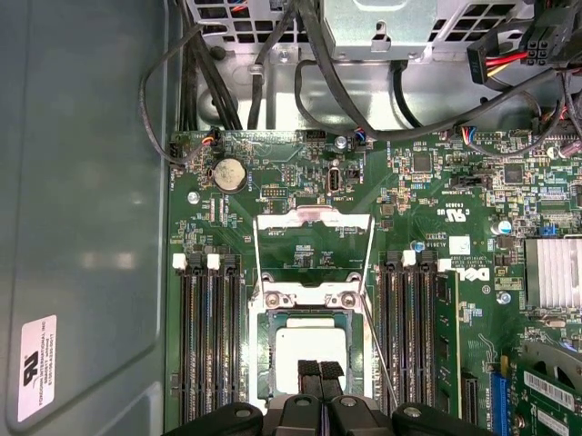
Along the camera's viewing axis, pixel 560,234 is 22.4 centimeters out.
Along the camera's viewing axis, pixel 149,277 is 20.8 centimeters out.
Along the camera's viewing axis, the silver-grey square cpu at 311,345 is 21.5 centimeters out.
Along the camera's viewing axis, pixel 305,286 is 21.5 centimeters out.
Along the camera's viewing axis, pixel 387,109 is 24.6 centimeters out.
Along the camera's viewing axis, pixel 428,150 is 23.0 centimeters out.
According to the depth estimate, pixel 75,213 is 13.9 centimeters from the camera.
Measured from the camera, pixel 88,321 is 14.7 centimeters away.
